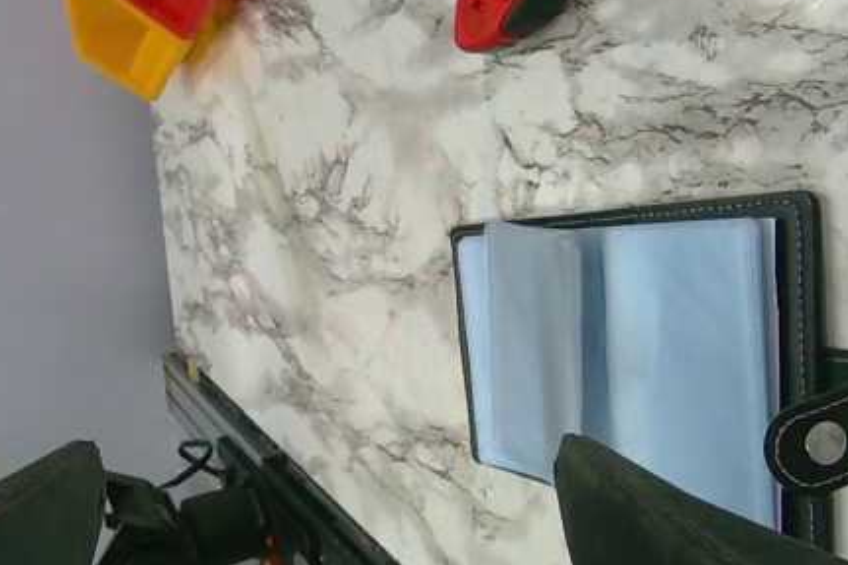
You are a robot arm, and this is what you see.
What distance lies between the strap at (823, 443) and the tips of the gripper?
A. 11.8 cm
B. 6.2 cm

A

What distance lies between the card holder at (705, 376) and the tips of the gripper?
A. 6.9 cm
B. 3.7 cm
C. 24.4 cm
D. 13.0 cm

D

